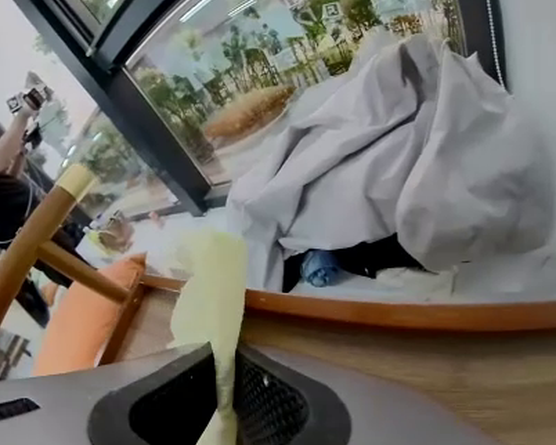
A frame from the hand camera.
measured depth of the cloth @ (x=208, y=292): 4 in.
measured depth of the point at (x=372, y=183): 11 in.
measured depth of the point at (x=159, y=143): 24 in.
